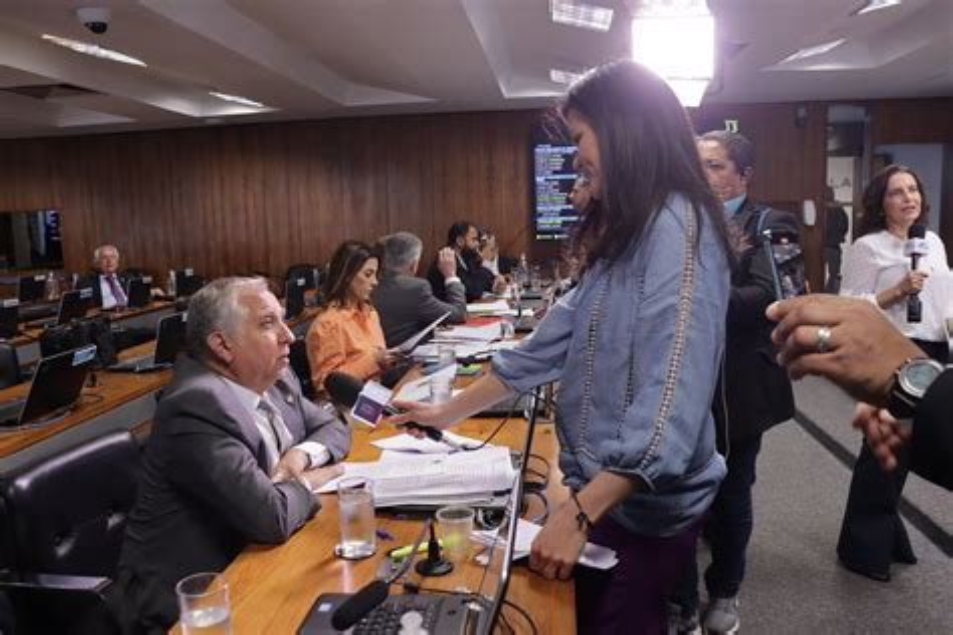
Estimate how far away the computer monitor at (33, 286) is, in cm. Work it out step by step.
Opposite edges: (17, 288), (45, 288)
Actual span ≈ 25.9 cm
Span in the image = 45 - 17 = 28 px
Focal length ≈ 790 px
Depth = focal length × actual span / span in the image = 790 × 25.9 / 28 = 730.8 cm
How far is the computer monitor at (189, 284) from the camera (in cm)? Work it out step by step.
Opposite edges: (174, 281), (205, 281)
Actual span ≈ 29.9 cm
Span in the image = 205 - 174 = 31 px
Depth = focal length × actual span / span in the image = 790 × 29.9 / 31 = 762.0 cm
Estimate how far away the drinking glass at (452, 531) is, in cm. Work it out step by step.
Opposite edges: (454, 504), (456, 565)
Actual span ≈ 11.2 cm
Span in the image = √((456 - 454)² + (565 - 504)²) = 61 px
Depth = focal length × actual span / span in the image = 790 × 11.2 / 61 = 145.0 cm
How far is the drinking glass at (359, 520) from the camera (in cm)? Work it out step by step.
Opposite edges: (358, 479), (356, 560)
Actual span ≈ 15.3 cm
Span in the image = √((358 - 356)² + (560 - 479)²) = 81 px
Depth = focal length × actual span / span in the image = 790 × 15.3 / 81 = 149.2 cm
